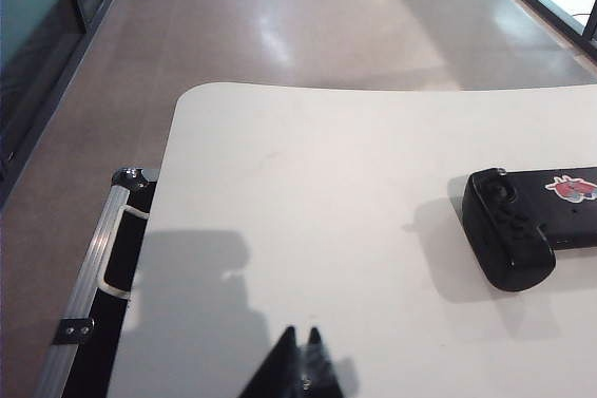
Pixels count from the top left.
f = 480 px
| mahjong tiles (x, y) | no mahjong tiles visible |
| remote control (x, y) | [558, 220] |
